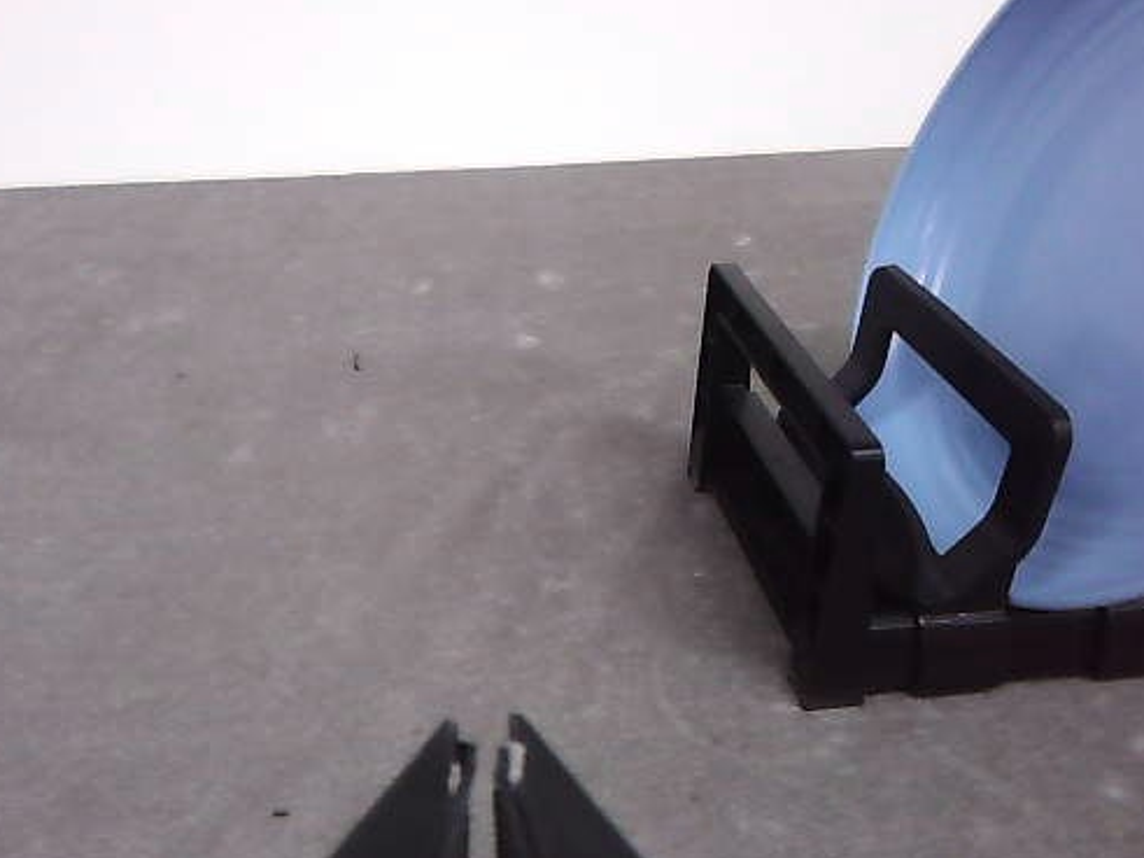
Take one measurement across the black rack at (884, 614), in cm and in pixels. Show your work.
Physical span ≈ 12.0 cm
Edge pixels: (917, 282), (958, 690)
Span in the image = √((958 - 917)² + (690 - 282)²) = 410 px
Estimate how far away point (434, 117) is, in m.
0.68
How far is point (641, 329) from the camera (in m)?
0.48
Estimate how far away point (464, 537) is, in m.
0.35
